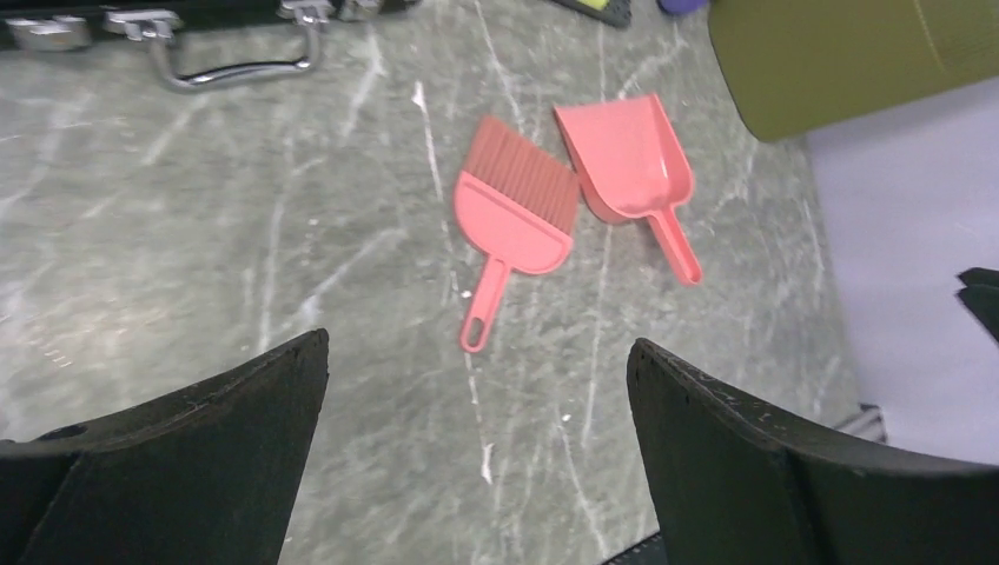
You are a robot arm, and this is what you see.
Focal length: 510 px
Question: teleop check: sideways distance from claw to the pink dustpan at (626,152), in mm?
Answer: right by 133 mm

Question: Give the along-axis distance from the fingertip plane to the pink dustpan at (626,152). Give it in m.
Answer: ~0.355 m

